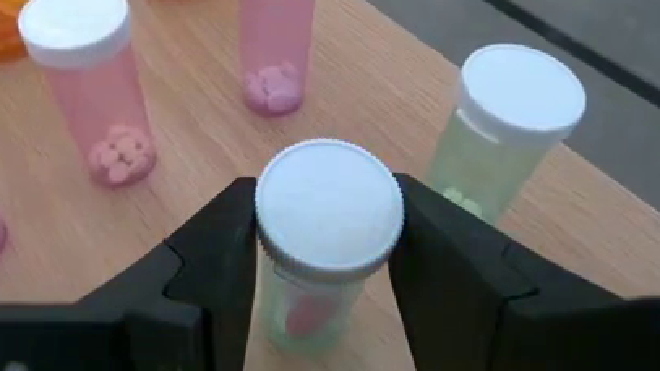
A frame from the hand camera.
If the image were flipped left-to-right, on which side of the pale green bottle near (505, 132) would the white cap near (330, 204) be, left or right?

right

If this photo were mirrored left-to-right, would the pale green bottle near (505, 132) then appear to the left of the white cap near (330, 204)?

yes

